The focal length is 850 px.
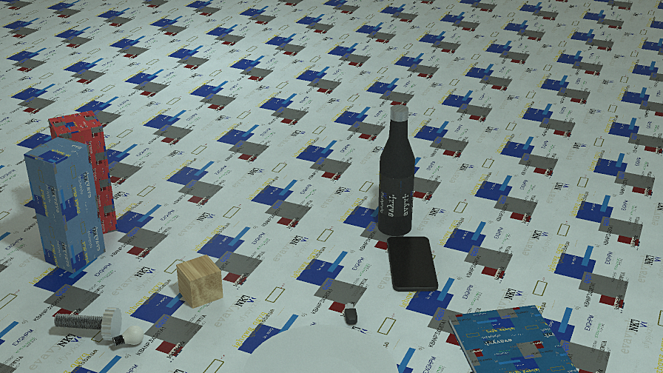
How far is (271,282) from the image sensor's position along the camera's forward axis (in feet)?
4.516

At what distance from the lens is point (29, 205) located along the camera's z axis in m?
1.588

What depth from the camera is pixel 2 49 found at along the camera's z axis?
2301mm

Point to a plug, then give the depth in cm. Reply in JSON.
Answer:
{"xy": [351, 314], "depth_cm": 128.2}

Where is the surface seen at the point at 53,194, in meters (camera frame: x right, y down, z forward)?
(-0.433, 0.012, 1.330)

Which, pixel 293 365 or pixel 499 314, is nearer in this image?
pixel 293 365

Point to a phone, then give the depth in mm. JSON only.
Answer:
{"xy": [411, 264], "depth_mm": 1405}

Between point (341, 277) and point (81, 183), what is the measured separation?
0.442m

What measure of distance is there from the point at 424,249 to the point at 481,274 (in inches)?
4.19

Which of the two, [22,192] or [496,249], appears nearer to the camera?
[496,249]

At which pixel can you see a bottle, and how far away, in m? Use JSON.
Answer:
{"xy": [396, 177], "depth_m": 1.436}

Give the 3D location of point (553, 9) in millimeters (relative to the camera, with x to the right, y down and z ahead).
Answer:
(672, -534, 2580)

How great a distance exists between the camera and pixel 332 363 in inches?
47.35

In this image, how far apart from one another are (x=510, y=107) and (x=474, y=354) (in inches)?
35.09

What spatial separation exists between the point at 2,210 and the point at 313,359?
71.3 centimetres

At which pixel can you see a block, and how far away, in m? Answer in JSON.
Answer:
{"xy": [200, 281], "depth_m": 1.302}

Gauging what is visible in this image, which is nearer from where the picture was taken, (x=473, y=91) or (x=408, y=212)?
(x=408, y=212)

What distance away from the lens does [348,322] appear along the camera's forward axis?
1278 millimetres

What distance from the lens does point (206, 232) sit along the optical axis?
59.35 inches

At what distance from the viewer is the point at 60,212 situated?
134.2 cm

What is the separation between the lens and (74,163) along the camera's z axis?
52.61 inches
